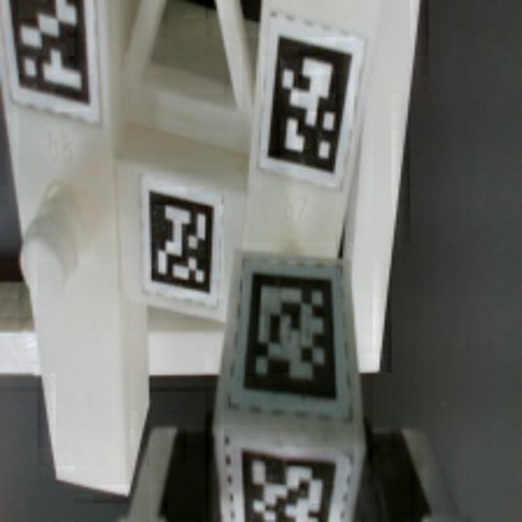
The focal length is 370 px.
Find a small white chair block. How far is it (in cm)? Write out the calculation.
Location: (313, 64)
Endpoints: (255, 120), (359, 129)
Size in pixels = √((359 - 255)² + (129 - 120)²) = 104 px
True size ≈ 2.9 cm
Depth = focal length · true size / size in pixels = 370 · 2.9 / 104 = 10.3 cm
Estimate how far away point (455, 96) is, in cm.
19.7
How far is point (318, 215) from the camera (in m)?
0.111
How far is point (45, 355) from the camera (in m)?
0.139
